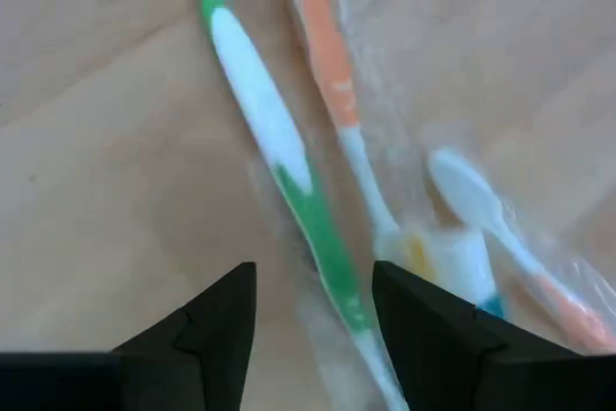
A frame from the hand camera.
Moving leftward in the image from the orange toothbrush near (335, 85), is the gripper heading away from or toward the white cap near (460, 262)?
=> away from
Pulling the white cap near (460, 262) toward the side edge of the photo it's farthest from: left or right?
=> left
